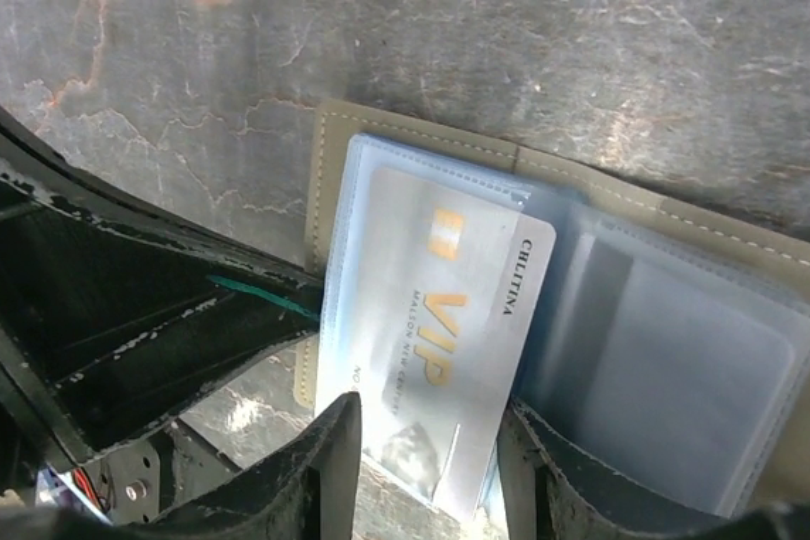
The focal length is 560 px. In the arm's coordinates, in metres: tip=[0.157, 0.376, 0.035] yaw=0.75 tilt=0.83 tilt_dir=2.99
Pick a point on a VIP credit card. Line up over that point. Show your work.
VIP credit card: pixel (438, 326)
Where the gripper would land: (431, 405)
Error right in the picture ≈ 0.003 m
Error up in the picture ≈ 0.022 m
Picture right, in the arm's axes = (cos(yaw), sin(yaw)) = (cos(0.75), sin(0.75)) = (0.732, 0.682)
Picture up, in the arm's axes = (-sin(yaw), cos(yaw)) = (-0.682, 0.732)
Move = error right × picture right + error up × picture up = 0.003 × (0.732, 0.682) + 0.022 × (-0.682, 0.732) = (-0.013, 0.018) m
Target = tip + move = (0.157, 0.376) + (-0.013, 0.018) = (0.144, 0.394) m
Length of the move = √((-0.013)² + 0.018²) = 0.022 m
Lined up to begin with (within 0.02 m)? 0.022 ≥ 0.02, so no
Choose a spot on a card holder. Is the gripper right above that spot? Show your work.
Card holder: pixel (721, 241)
Where the gripper would land: (431, 405)
Error right in the picture ≈ 0.064 m
Error up in the picture ≈ 0.045 m
Picture right, in the arm's axes = (cos(yaw), sin(yaw)) = (cos(0.75), sin(0.75)) = (0.732, 0.682)
Picture up, in the arm's axes = (-sin(yaw), cos(yaw)) = (-0.682, 0.732)
Move = error right × picture right + error up × picture up = 0.064 × (0.732, 0.682) + 0.045 × (-0.682, 0.732) = (0.016, 0.077) m
Target = tip + move = (0.157, 0.376) + (0.016, 0.077) = (0.173, 0.453) m
Length of the move = √(0.016² + 0.077²) = 0.079 m
Lined up (within 0.02 m)? 0.079 ≥ 0.02, so no
